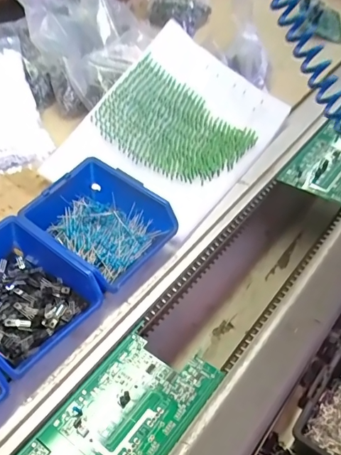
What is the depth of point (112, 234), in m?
0.416
